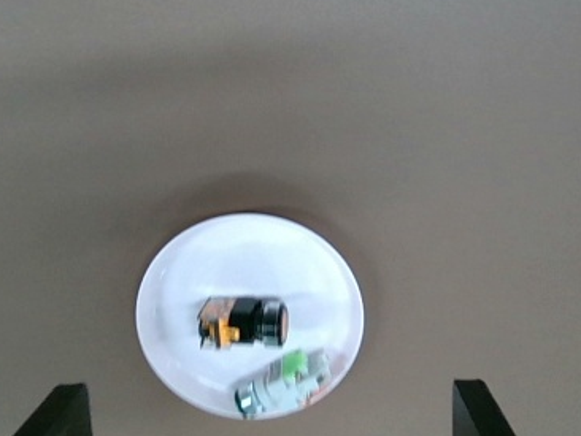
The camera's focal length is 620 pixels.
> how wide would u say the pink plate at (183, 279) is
about 186 mm
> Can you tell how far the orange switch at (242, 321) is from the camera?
about 478 mm
